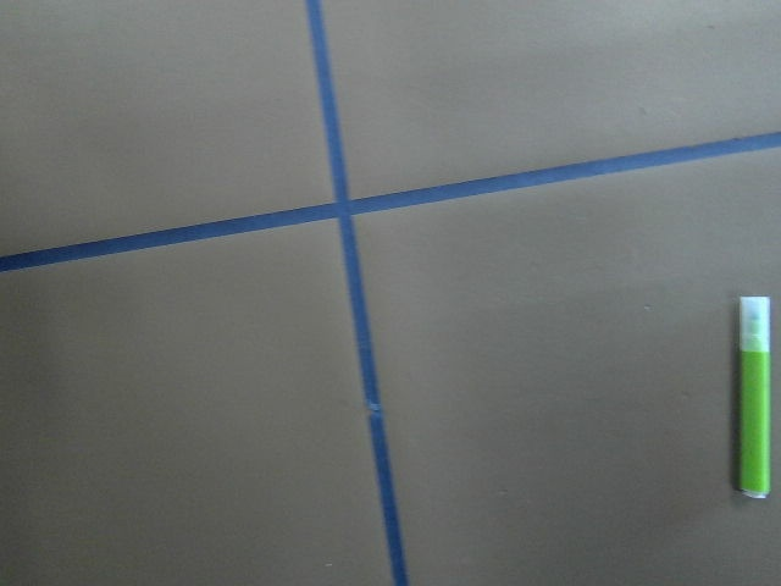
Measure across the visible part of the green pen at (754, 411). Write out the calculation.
Actual span ≈ 13.3 cm
Edge pixels: (754, 297), (754, 497)
Span in the image = 497 - 297 = 200 px
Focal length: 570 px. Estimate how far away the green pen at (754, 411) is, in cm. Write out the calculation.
Distance from the camera = focal length · actual span / span in the image = 570 · 13.3 / 200 = 37.9 cm
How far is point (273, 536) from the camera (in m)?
0.376
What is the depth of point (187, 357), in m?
0.374
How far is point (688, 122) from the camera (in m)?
0.374
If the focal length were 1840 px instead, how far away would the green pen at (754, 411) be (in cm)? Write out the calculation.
Distance from the camera = focal length · actual span / span in the image = 1840 · 13.3 / 200 = 122.4 cm
